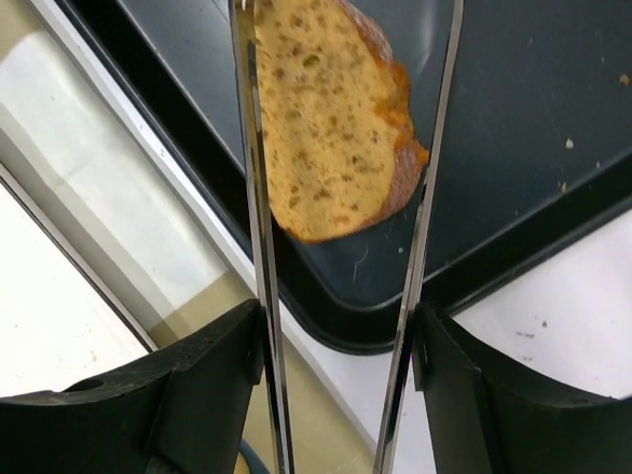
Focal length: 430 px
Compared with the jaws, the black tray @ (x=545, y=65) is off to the right.
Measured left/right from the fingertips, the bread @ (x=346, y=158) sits 0.002 meters to the right.
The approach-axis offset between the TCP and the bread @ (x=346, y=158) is 0.069 meters.
